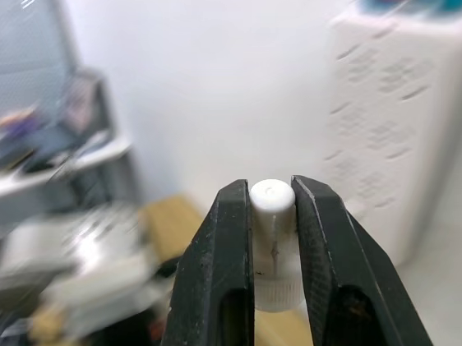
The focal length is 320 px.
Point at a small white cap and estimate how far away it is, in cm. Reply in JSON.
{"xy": [272, 205], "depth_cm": 8.8}
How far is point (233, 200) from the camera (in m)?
0.082
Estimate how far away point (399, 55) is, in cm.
16.9
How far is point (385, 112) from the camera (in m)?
0.190
